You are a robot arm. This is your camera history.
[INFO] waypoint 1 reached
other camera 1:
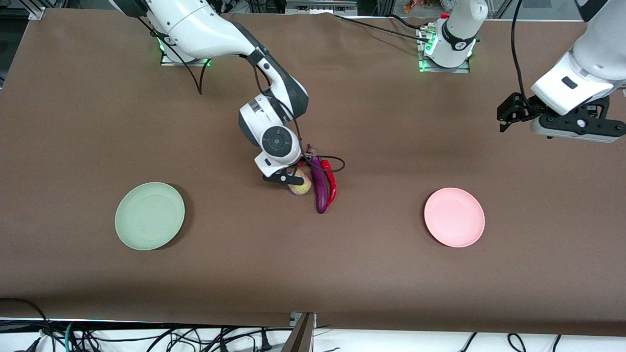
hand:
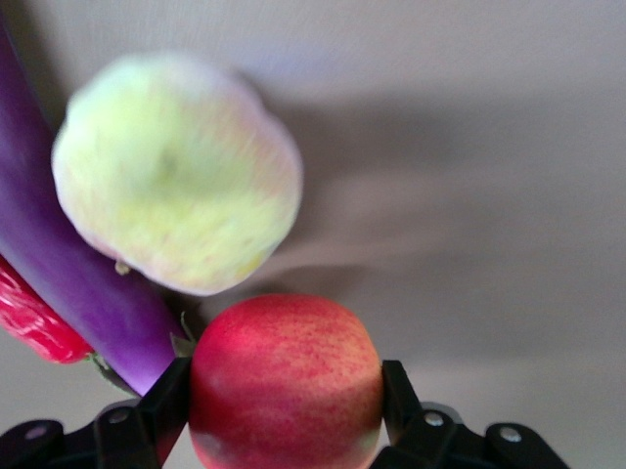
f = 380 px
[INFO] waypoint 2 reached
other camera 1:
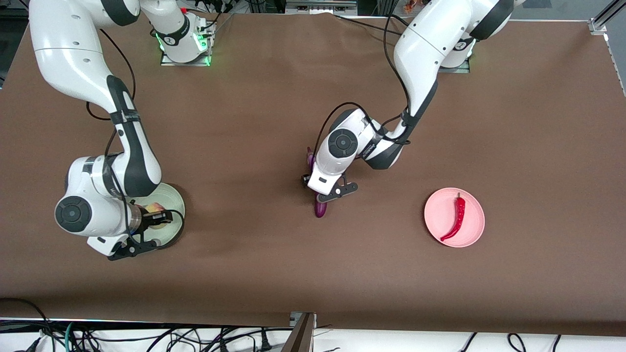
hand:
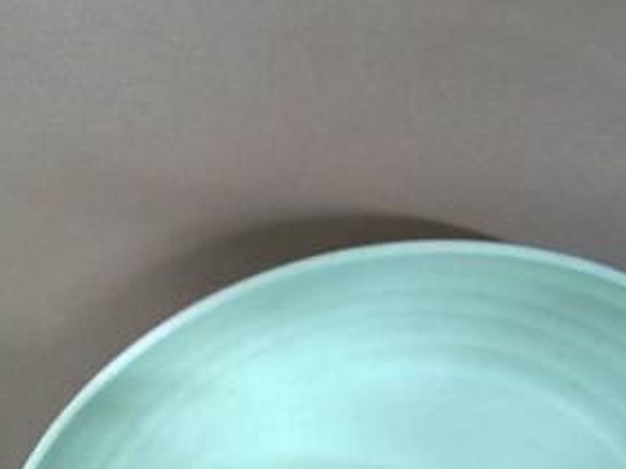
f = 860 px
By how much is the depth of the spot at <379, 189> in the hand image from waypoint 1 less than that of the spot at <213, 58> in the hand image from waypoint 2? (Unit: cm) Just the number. 3.3
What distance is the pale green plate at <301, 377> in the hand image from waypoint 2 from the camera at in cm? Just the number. 21.4
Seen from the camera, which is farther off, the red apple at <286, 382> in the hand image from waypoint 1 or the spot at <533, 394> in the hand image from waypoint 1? spot at <533, 394> in the hand image from waypoint 1
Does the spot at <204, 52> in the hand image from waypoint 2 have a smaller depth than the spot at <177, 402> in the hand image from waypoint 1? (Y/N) N
